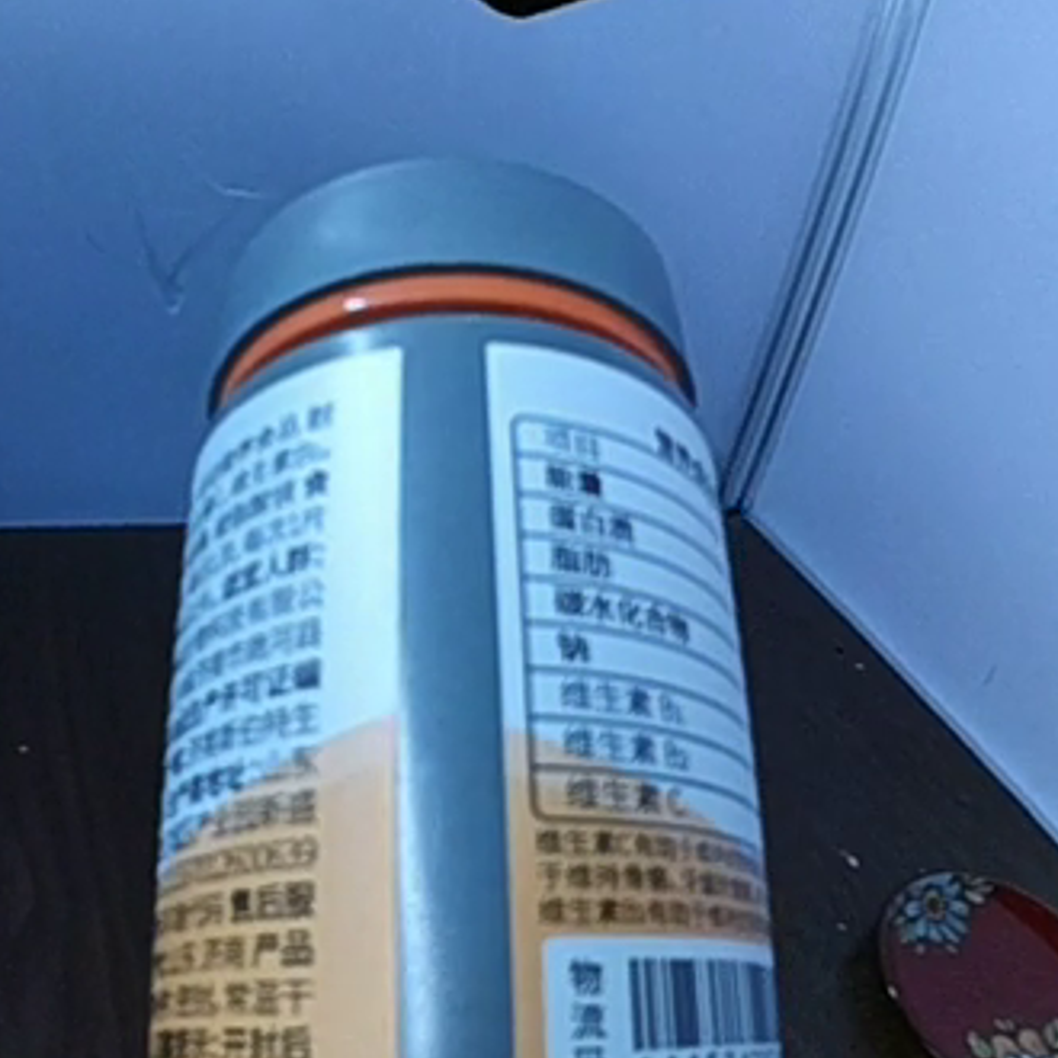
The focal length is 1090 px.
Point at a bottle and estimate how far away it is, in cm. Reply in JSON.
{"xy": [466, 1049], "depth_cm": 6.1}
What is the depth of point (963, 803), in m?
0.643
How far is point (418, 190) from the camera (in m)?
0.097
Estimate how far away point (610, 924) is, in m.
0.066
